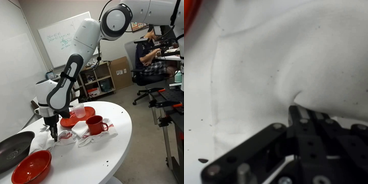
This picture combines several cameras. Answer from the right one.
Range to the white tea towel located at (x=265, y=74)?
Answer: 14.9 centimetres
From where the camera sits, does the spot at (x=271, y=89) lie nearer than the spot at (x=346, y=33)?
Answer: no
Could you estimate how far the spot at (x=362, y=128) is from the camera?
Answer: 12.2 centimetres
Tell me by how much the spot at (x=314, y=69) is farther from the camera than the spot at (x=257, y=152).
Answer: 4.0 centimetres
